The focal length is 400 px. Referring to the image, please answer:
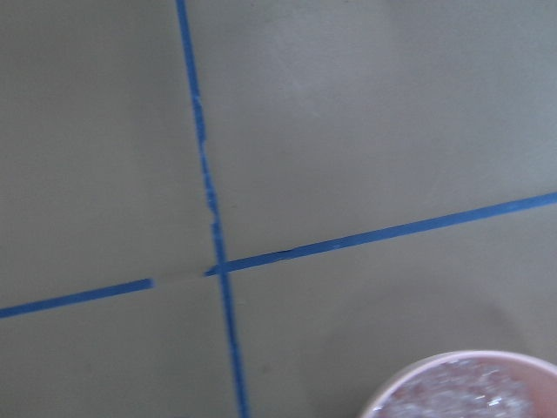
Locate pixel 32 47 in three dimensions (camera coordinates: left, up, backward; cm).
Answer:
(27.6, 17.9, -44.8)

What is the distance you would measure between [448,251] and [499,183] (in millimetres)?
82

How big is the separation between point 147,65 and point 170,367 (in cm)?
31.2

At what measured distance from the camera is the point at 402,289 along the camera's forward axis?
381mm

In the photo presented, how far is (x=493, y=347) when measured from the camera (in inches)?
14.47

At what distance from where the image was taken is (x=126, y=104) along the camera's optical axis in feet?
1.40

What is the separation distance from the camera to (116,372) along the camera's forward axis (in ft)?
1.30

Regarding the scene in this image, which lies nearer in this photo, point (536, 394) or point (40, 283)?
point (536, 394)

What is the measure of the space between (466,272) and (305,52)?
0.27m

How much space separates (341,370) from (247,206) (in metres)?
0.18

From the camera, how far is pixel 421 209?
388 millimetres

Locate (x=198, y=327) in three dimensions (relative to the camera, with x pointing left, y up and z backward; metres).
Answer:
(0.079, -0.117, -0.393)

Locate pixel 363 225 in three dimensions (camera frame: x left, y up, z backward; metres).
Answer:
(-0.081, -0.017, -0.391)

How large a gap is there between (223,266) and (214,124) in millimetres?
147

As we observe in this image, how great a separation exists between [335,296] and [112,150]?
27.4 centimetres

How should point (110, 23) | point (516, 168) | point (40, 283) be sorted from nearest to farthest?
point (516, 168), point (40, 283), point (110, 23)

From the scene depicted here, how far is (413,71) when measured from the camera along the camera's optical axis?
0.41 m

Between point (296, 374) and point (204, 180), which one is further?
point (204, 180)

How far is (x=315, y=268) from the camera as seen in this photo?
390 millimetres

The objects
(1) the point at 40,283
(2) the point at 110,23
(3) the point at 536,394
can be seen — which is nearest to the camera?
(3) the point at 536,394

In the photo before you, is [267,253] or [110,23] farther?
[110,23]

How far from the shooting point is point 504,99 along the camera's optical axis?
0.39 metres

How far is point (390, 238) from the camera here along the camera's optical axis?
1.272ft
